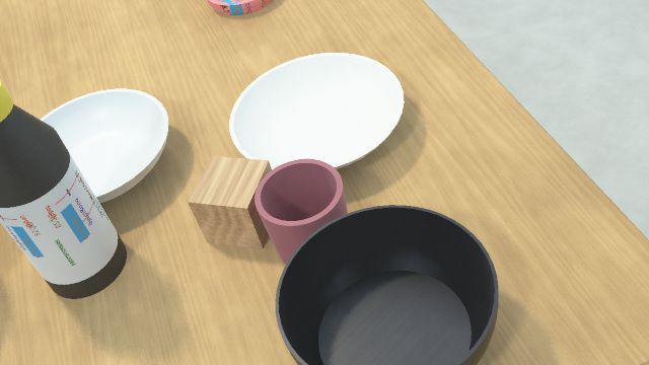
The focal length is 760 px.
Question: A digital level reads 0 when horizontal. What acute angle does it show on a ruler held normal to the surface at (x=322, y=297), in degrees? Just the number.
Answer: 34

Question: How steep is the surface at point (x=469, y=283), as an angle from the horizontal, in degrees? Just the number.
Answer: 62

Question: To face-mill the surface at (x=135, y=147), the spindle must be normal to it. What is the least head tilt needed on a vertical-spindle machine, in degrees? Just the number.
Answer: 2

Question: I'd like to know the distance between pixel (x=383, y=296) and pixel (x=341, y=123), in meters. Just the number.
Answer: 0.148

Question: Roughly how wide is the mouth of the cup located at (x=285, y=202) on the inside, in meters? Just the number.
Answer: 0.043

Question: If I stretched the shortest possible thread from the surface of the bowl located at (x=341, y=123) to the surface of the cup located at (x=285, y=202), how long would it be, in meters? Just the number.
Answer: 0.013

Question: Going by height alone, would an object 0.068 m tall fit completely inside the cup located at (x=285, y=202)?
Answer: No.

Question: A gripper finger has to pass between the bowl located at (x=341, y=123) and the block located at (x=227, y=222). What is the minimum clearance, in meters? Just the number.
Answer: 0.006

